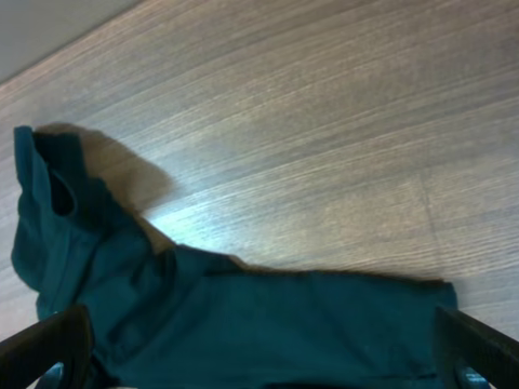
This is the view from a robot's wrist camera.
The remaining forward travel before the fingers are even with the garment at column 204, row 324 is 21 cm.
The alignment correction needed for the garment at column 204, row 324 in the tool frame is 7 cm left and 21 cm down.
